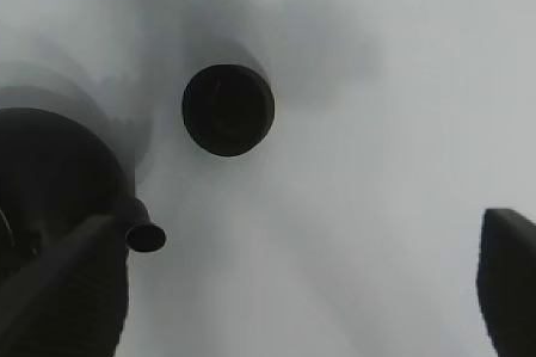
Query: Verify: width of the teacup > 3 in? (Y/N)
Result: N
Query: how far away is the teacup @ (x=227, y=108) from the kettle @ (x=14, y=198)
Result: 4 in
Query: I'm trying to tell which is farther from the camera, the kettle or the teacup.
Result: the teacup
